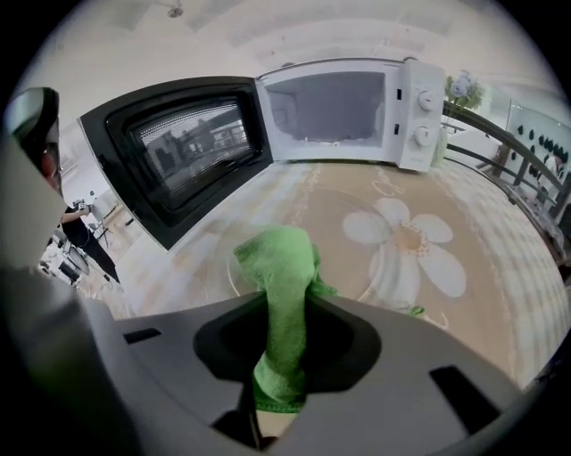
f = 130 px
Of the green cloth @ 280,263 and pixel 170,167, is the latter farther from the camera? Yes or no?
Yes.
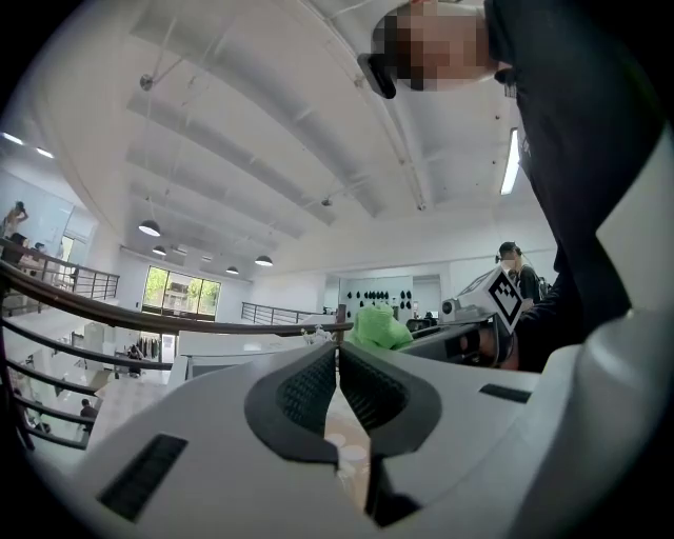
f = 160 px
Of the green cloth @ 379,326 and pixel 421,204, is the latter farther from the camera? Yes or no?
Yes.
